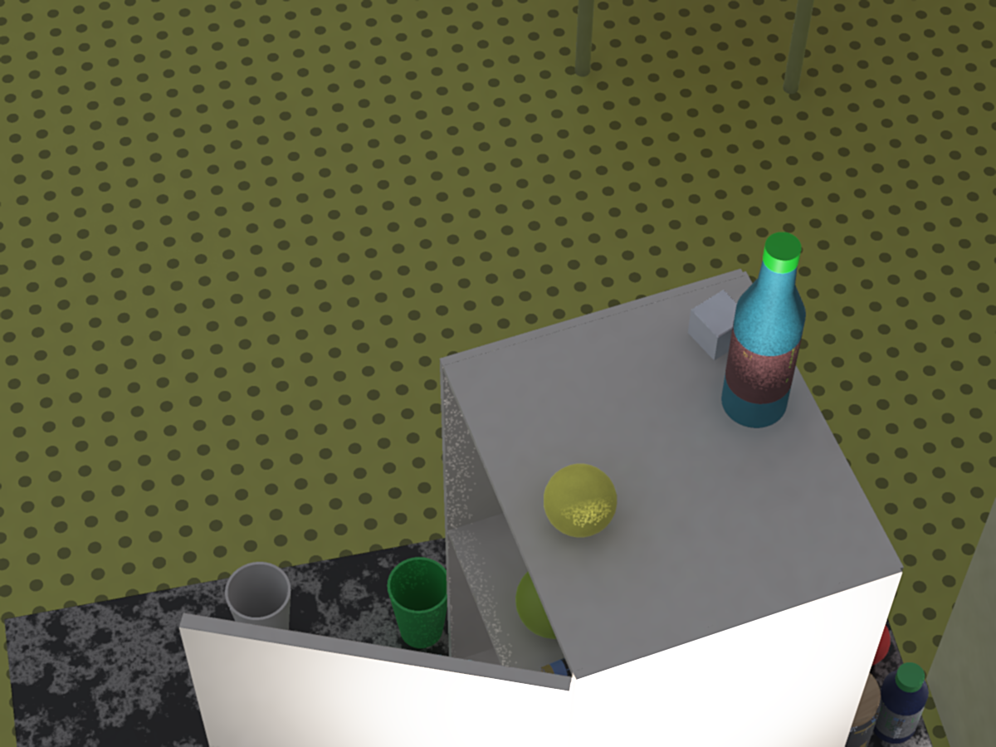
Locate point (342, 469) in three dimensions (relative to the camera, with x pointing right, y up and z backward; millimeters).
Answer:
(-250, -154, -3493)

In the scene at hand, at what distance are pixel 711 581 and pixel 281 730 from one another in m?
0.425

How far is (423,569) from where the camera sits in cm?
247.3

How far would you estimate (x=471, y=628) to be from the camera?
8.021 ft

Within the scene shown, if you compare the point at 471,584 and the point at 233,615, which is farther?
the point at 233,615

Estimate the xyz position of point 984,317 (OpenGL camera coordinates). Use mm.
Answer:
(822, 95, -3665)

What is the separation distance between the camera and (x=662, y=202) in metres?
3.800

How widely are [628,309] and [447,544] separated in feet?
1.252

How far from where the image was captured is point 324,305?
3674mm

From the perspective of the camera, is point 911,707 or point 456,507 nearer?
point 456,507

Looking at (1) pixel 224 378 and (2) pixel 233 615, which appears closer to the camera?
(2) pixel 233 615

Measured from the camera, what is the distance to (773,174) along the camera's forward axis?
383.6cm

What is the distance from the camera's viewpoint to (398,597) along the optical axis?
2.488 m

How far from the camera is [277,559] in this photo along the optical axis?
3.400m

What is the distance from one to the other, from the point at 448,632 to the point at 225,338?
129.9cm

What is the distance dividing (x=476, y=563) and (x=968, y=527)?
4.720 ft

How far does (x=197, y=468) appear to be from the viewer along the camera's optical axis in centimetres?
349.3
